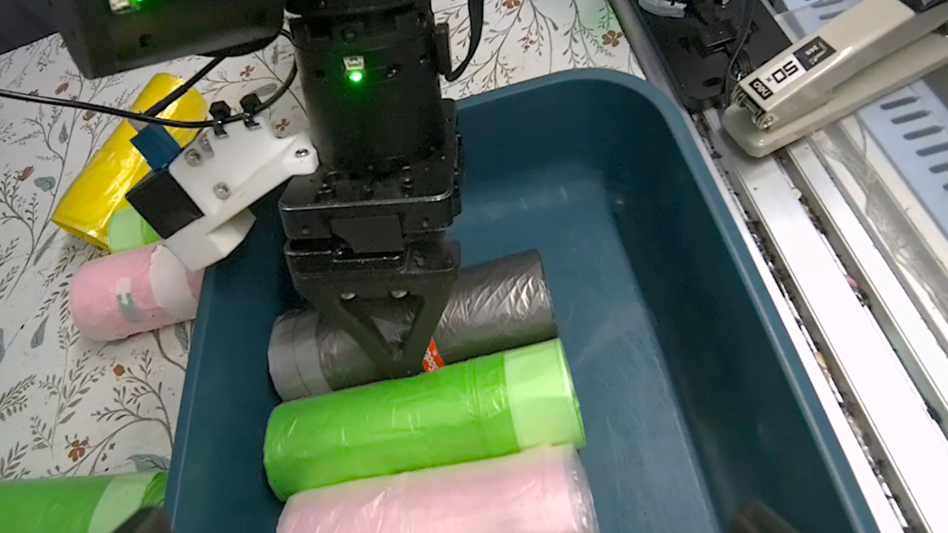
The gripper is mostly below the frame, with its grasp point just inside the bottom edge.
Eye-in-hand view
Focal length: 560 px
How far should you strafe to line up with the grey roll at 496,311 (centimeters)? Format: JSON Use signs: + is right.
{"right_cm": 2.5}
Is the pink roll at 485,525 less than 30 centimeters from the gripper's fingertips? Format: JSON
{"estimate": true}
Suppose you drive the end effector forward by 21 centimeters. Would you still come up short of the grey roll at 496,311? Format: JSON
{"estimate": false}
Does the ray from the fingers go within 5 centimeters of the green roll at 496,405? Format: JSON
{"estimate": false}
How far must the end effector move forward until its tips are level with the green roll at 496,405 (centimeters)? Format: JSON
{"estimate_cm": 11.7}
